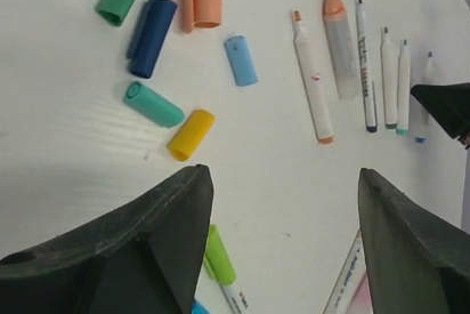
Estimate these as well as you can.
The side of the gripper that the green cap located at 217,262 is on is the left.
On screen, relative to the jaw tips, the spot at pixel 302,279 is lower.
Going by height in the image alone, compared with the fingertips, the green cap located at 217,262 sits lower.
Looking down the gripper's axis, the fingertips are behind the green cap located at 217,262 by 2 cm.
